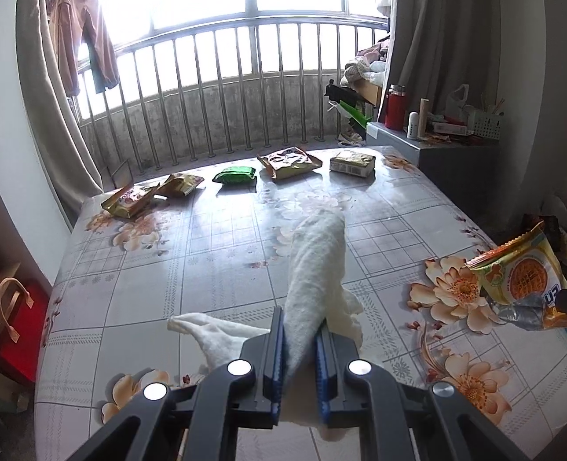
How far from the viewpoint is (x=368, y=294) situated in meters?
0.254

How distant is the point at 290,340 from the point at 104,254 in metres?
0.368

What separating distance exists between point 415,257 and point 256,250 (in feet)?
0.620

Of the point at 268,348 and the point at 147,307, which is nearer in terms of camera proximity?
the point at 268,348

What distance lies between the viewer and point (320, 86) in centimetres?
184.9

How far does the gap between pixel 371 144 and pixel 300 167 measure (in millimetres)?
730

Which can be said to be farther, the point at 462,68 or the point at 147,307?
the point at 462,68

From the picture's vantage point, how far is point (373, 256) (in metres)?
0.297

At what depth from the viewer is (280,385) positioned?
7.5cm

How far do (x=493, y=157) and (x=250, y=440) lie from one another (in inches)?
50.72

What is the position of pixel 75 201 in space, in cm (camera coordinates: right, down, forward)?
(-90.4, -14.6, 92.1)

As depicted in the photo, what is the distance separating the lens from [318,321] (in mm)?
103

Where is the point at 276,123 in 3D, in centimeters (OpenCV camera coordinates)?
(-5.5, -82.1, 197.7)

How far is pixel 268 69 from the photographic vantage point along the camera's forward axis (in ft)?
5.638

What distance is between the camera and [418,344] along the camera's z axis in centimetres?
20.0

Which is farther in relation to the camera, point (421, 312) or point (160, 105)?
point (160, 105)

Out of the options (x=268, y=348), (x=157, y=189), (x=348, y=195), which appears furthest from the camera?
(x=157, y=189)

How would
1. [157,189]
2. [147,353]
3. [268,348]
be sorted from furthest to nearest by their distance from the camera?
[157,189] → [147,353] → [268,348]

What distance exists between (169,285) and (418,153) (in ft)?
2.737

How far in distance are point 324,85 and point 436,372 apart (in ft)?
6.843

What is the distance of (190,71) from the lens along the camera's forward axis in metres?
1.604

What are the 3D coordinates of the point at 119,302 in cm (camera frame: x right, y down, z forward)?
(-19.3, 8.0, 26.7)

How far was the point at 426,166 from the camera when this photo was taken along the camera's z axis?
82.5 cm
